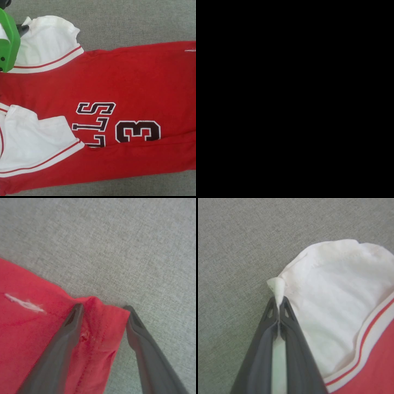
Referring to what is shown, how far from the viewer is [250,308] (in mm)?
114

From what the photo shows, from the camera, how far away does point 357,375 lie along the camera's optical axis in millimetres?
122

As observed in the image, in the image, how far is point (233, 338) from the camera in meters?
0.11

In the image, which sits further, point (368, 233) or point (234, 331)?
point (368, 233)

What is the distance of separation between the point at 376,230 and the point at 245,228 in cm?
12.8

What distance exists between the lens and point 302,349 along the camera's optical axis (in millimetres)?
65

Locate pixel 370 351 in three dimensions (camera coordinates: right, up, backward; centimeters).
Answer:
(6.4, -4.8, -12.7)

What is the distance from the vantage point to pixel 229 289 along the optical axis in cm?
11.3

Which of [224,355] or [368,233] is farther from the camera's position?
[368,233]

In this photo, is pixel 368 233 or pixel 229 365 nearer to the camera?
pixel 229 365

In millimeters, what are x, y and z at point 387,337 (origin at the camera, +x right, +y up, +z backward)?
(80, -36, -130)

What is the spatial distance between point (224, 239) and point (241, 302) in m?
0.07

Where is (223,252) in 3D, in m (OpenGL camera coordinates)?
(-0.069, 0.041, -0.116)

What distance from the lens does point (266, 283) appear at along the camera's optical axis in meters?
0.12

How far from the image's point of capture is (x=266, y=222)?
12.5 centimetres

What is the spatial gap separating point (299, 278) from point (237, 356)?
0.09m

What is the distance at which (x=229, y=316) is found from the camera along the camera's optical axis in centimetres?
11.1

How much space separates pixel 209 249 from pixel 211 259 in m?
0.01

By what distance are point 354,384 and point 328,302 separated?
73 millimetres

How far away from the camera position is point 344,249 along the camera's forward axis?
0.12 m
